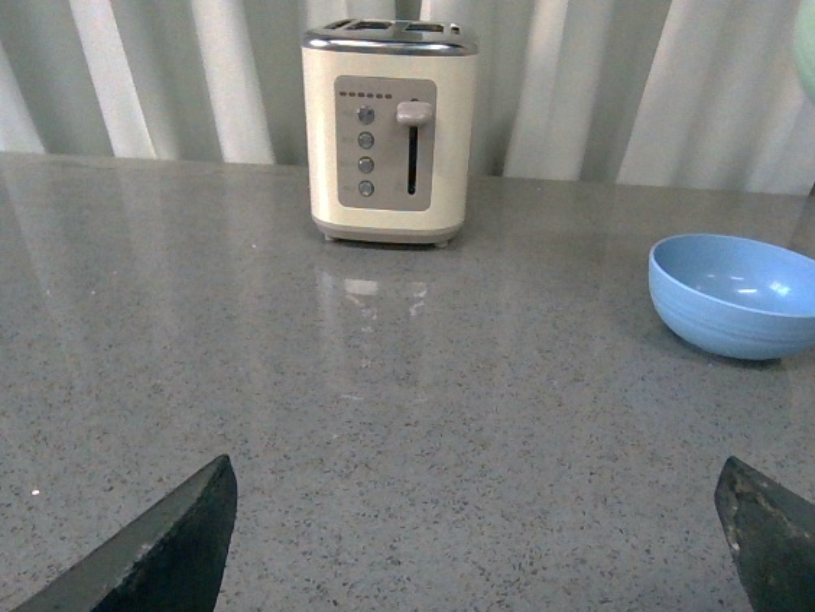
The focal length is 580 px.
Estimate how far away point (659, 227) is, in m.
0.648
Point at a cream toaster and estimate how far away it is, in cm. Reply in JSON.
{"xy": [390, 86], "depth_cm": 46.2}
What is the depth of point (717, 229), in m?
0.657
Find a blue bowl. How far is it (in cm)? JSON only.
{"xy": [724, 303], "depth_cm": 36.3}
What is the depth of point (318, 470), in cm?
30.4
